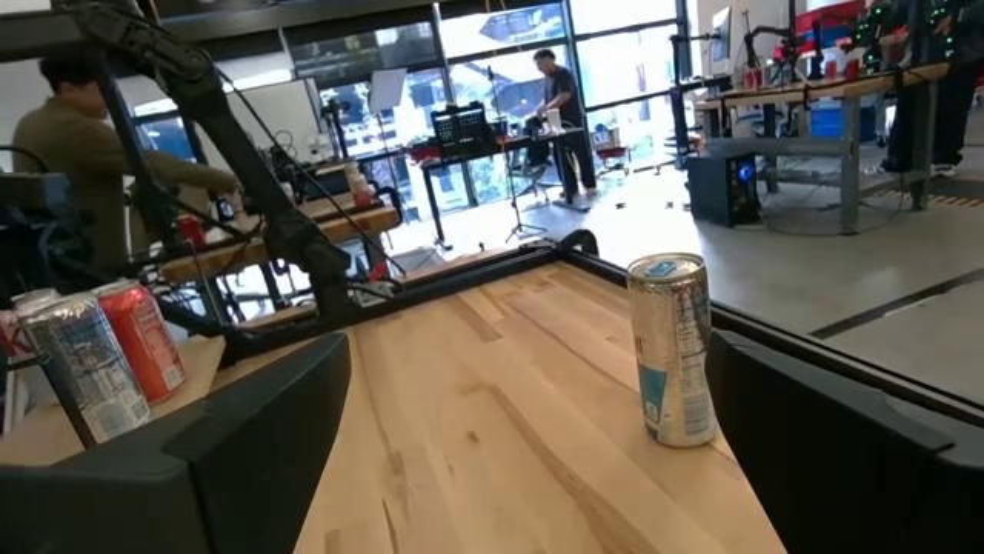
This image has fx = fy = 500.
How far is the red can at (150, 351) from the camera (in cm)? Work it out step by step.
True span ≈ 12.2 cm
Edge pixels: (118, 284), (171, 393)
Apparent span = √((171 − 118)² + (393 − 284)²) = 121 px
Depth = focal length × true span ÷ apparent span = 500 × 12.2 ÷ 121 = 50.4 cm
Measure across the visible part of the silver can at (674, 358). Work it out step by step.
True span ≈ 13.9 cm
Edge pixels: (665, 253), (682, 445)
Apparent span = √((682 − 665)² + (445 − 253)²) = 193 px
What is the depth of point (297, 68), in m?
3.958
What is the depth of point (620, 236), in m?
3.541
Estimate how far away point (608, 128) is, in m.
4.517
